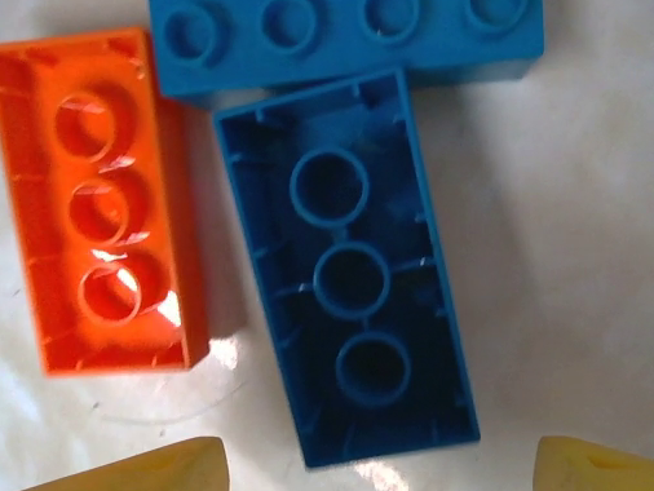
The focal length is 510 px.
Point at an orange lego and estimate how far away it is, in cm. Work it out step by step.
Position in the image: (91, 136)
Opposite edges: (73, 36), (135, 369)
Size in pixels = sqrt((135 - 73)^2 + (369 - 36)^2) = 339 px
Real size ≈ 6.3 cm
Distance = focal length * real size / size in pixels = 510 * 6.3 / 339 = 9.5 cm
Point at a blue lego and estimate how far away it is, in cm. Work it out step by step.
Position in the image: (323, 162)
Opposite edges: (307, 90), (392, 453)
Size in pixels = sqrt((392 - 307)^2 + (453 - 90)^2) = 373 px
Real size ≈ 6.3 cm
Distance = focal length * real size / size in pixels = 510 * 6.3 / 373 = 8.6 cm
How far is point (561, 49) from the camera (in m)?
0.096
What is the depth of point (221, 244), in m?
0.107
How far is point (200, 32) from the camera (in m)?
0.082
